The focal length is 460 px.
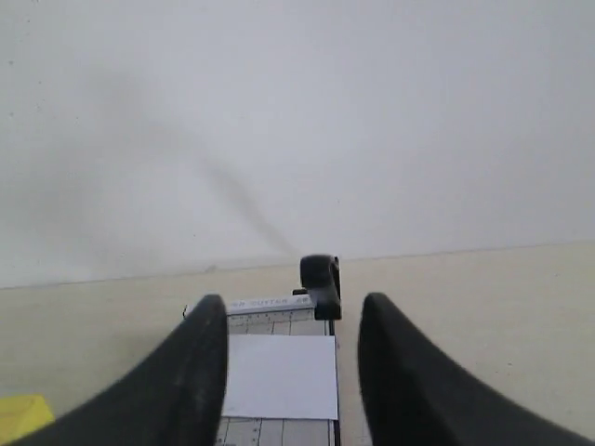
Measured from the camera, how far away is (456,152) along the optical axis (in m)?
0.604

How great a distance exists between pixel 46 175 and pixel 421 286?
54.0 centimetres

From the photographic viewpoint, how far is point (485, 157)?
0.605 m

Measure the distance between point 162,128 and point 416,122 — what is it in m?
0.333

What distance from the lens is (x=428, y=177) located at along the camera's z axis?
2.041 feet

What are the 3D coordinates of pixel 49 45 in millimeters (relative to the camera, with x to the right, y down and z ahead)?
(-302, -195, 567)

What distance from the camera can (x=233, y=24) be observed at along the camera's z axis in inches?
21.40

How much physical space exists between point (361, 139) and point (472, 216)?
0.196 m

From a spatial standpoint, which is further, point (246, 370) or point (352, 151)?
point (352, 151)

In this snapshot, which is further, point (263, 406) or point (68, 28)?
point (68, 28)

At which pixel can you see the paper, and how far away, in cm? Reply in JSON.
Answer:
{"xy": [281, 376], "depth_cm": 45.0}

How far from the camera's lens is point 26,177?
2.142ft

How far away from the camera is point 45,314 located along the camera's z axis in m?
0.670

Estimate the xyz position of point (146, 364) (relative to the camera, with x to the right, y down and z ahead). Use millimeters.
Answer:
(-27, 29, 83)

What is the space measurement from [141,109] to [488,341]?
503 mm

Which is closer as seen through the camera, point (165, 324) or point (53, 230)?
point (165, 324)

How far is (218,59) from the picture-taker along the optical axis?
1.849ft

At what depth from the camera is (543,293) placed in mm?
565
